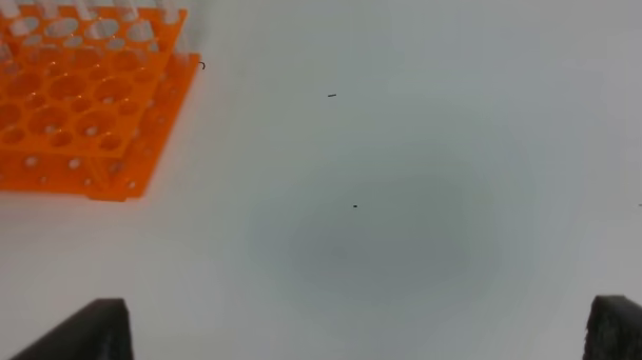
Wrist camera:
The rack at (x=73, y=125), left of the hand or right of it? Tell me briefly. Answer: My answer: left.
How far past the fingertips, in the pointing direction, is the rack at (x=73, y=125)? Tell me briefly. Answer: Something like 33.9 centimetres.
